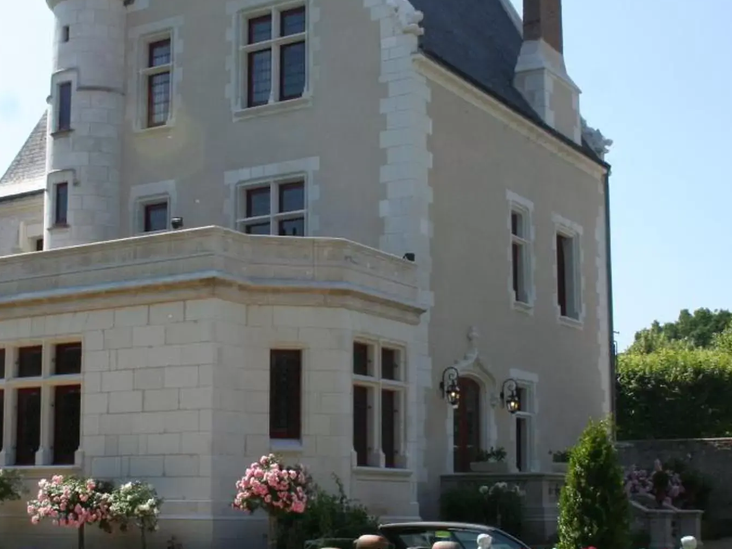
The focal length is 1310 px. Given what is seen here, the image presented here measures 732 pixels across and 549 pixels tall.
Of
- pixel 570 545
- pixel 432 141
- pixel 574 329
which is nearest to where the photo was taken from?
pixel 570 545

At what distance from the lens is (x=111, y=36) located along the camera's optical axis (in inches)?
1097

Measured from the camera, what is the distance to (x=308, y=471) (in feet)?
68.1

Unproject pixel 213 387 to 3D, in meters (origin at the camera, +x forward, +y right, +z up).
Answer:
(20.25, -2.38, -1.77)

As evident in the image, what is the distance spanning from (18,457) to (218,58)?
31.0 feet

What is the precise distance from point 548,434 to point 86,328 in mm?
11277

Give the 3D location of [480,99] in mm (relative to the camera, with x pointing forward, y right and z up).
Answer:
(26941, 2311, 3539)

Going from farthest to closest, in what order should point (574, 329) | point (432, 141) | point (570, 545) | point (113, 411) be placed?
point (574, 329), point (432, 141), point (113, 411), point (570, 545)

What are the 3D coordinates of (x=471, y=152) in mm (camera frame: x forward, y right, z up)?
(26628, 2116, 2448)

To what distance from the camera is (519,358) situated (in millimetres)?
27635

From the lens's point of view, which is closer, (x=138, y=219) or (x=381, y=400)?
(x=381, y=400)

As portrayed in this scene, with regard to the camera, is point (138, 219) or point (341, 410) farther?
point (138, 219)

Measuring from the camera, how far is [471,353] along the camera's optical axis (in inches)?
1005

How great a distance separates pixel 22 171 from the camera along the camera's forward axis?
110ft

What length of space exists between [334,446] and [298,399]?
3.24 feet

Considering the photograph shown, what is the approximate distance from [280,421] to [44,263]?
5180mm

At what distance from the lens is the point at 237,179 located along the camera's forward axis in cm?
2634

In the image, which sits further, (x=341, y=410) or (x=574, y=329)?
(x=574, y=329)

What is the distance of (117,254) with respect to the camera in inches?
859

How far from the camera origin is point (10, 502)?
22.1m

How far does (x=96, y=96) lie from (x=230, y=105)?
3.05m

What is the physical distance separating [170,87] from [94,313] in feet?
24.7

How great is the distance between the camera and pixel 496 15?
3268cm
